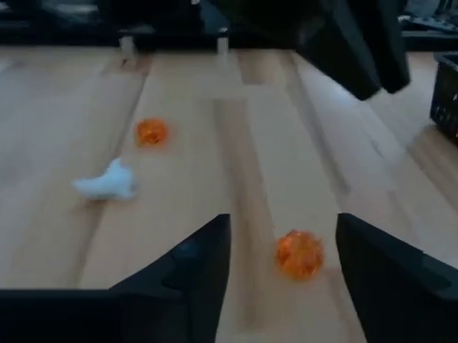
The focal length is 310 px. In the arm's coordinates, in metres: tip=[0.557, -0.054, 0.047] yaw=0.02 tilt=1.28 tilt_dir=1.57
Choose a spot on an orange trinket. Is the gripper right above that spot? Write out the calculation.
Orange trinket: at (299, 253)
Where the gripper would land: (269, 300)
Offset right in the picture ≈ 0.014 m
Offset up in the picture ≈ 0.020 m
Picture right, in the arm's axes = (cos(yaw), sin(yaw)) = (cos(0.02), sin(0.02)) = (1.000, 0.020)
Picture up, in the arm's axes = (-sin(yaw), cos(yaw)) = (-0.020, 1.000)
Move = offset right × picture right + offset up × picture up = 0.014 × (1.000, 0.020) + 0.020 × (-0.020, 1.000) = (0.014, 0.020) m
Goal = tip + move = (0.557, -0.054) + (0.014, 0.020) = (0.571, -0.034) m
Distance to move = √(0.014² + 0.020²) = 0.024 m
Lined up (within 0.02 m)? 0.024 ≥ 0.02, so no
